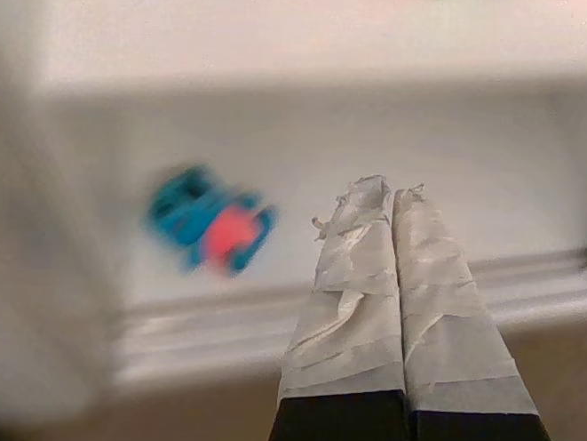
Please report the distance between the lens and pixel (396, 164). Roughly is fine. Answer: 36 in
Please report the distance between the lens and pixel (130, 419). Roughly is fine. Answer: 31 in
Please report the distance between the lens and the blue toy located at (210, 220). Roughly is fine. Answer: 30 in
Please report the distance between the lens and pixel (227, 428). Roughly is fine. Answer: 31 in
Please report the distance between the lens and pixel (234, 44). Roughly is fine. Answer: 17 in
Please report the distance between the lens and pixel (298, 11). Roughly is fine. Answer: 18 in
